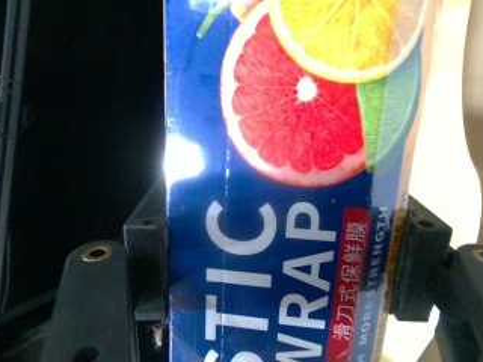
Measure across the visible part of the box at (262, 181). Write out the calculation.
Actual size ~ 5.4 cm
Edges: (166, 181), (406, 181)
Size in the image = 406 - 166 = 240 px
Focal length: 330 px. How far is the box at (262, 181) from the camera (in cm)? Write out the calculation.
Depth = focal length * actual size / size in the image = 330 * 5.4 / 240 = 7.4 cm
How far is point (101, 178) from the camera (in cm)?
95.9
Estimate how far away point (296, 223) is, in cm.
7.4
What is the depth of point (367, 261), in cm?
7.5
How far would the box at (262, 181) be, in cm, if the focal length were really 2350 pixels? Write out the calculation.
Depth = focal length * actual size / size in the image = 2350 * 5.4 / 240 = 52.9 cm
